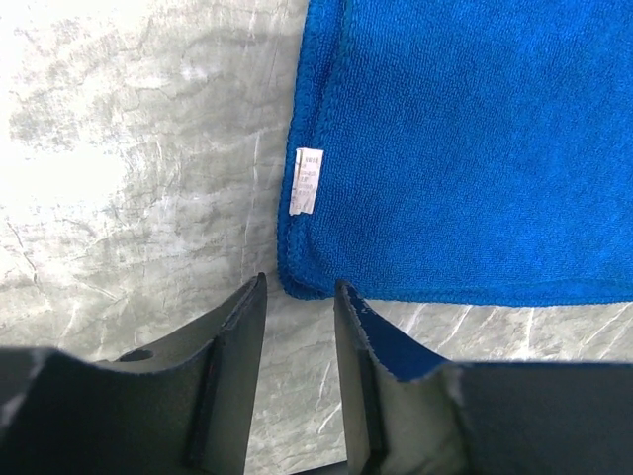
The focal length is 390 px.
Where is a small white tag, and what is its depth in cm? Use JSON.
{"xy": [309, 158], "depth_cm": 13.6}
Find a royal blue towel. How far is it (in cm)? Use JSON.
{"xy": [469, 123], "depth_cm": 14.8}
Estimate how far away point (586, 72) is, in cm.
15.1
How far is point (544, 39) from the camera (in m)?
0.142
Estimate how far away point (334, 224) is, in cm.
15.0
